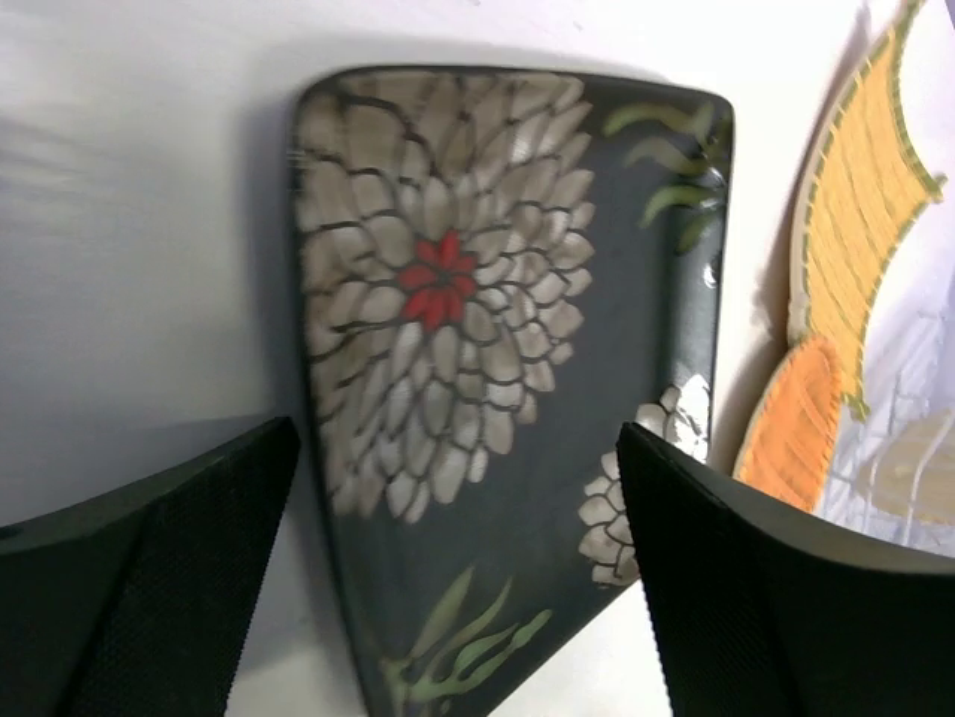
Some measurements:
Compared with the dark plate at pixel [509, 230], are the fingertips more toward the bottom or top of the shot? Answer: Bottom
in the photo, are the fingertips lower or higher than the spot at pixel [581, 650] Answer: Higher
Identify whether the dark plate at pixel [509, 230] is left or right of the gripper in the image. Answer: Right
